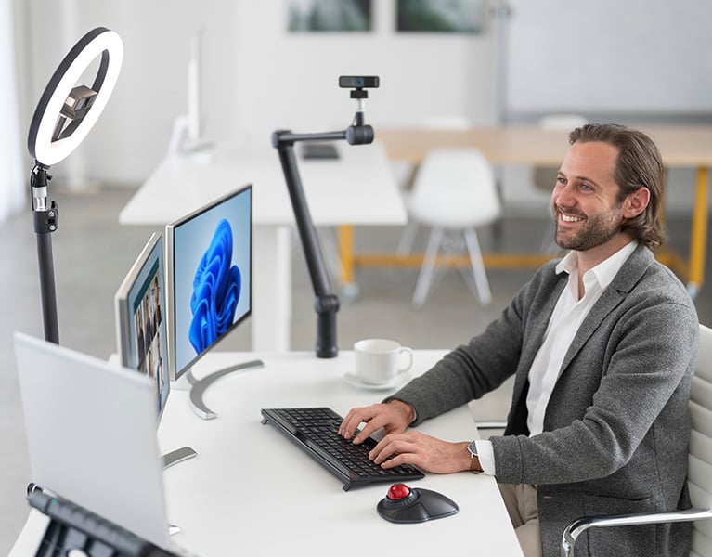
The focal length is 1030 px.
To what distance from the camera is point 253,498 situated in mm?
1682

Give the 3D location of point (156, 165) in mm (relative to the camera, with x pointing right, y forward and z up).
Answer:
(-1464, 7539, 827)

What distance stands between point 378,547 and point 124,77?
635cm

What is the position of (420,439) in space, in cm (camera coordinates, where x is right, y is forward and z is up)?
(11, 181, -28)

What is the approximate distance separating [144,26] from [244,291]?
5506mm

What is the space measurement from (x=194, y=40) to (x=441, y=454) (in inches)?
111

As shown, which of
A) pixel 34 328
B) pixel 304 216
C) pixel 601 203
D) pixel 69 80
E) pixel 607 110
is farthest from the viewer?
pixel 607 110

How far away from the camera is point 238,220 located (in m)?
2.11

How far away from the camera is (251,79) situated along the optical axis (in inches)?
286

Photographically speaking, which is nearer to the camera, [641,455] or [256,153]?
[641,455]

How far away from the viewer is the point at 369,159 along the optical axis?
4457mm

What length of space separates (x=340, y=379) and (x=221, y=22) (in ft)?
18.1

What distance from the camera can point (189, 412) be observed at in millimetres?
2031

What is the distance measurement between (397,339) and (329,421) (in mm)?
2490

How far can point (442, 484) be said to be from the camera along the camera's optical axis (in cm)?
174

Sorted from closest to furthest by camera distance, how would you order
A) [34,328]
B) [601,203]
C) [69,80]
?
[69,80] → [601,203] → [34,328]

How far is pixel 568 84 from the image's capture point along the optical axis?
6.86 metres

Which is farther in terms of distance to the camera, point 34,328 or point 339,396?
point 34,328

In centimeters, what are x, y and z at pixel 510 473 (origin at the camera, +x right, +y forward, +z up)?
(26, 176, -33)

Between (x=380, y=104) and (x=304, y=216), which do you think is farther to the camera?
(x=380, y=104)

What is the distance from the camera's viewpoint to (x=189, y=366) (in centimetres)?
194

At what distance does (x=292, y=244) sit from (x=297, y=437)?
4.43m

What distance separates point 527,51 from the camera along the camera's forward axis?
22.2ft
